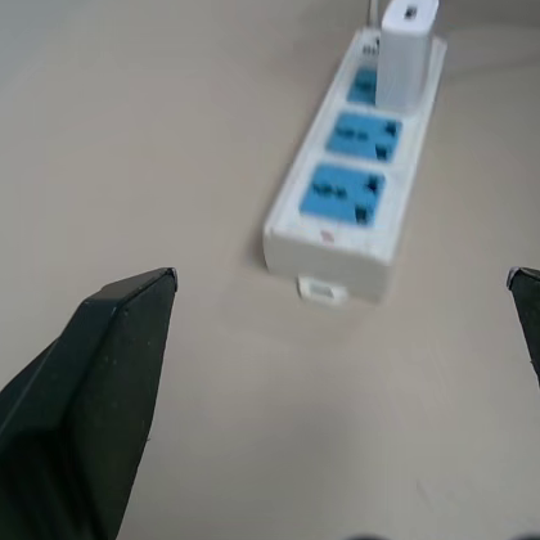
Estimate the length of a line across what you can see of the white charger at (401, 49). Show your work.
True size ≈ 2.4 cm
Opposite edges: (379, 46), (430, 55)
Apparent size = √((430 - 379)² + (55 - 46)²) = 52 px
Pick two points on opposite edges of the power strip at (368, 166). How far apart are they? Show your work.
True size ≈ 5.5 cm
Opposite edges: (300, 149), (413, 178)
Apparent size = √((413 - 300)² + (178 - 149)²) = 117 px
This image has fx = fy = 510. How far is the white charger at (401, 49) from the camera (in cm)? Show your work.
Distance from the camera = focal length × true size / apparent size = 510 × 2.4 / 52 = 23.5 cm
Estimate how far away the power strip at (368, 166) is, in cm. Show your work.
Distance from the camera = focal length × true size / apparent size = 510 × 5.5 / 117 = 24.0 cm
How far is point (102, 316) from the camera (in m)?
0.07
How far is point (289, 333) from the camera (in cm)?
21.9
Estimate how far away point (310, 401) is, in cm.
20.0
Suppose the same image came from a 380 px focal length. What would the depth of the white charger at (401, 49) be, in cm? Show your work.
Distance from the camera = focal length × true size / apparent size = 380 × 2.4 / 52 = 17.5 cm
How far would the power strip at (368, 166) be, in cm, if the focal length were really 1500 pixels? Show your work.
Distance from the camera = focal length × true size / apparent size = 1500 × 5.5 / 117 = 70.5 cm
